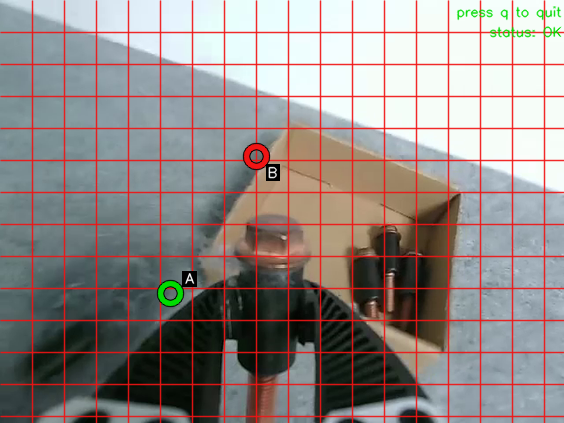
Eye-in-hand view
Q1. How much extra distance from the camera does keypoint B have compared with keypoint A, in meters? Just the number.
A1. 0.104

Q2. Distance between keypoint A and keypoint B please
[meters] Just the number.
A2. 0.159

